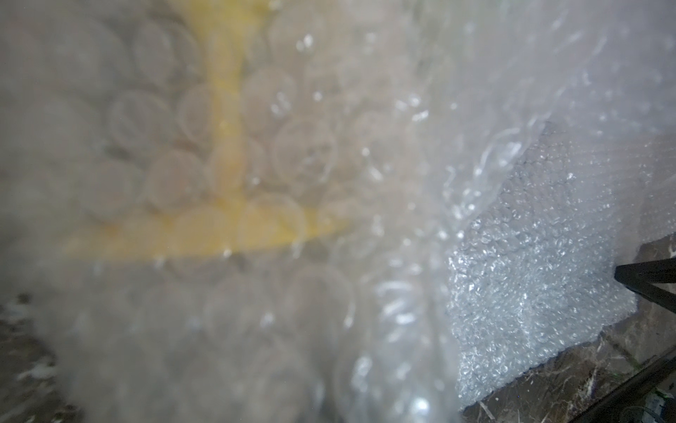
Of the spot at pixel (475, 252) and the spot at pixel (531, 347), the one sitting further away is the spot at pixel (531, 347).
Of the spot at pixel (456, 363) and the spot at pixel (543, 301), the one sitting further away is the spot at pixel (543, 301).
From the viewpoint of this photo, the spot at pixel (496, 362) is 18.8 cm away.
Along the camera's viewing axis, the spot at pixel (507, 375) is 19.3 cm out.
The distance between the lens and the spot at pixel (506, 233) is 18.8 cm.
From the spot at pixel (531, 347) to the spot at pixel (496, 362) it is 4.4 cm.
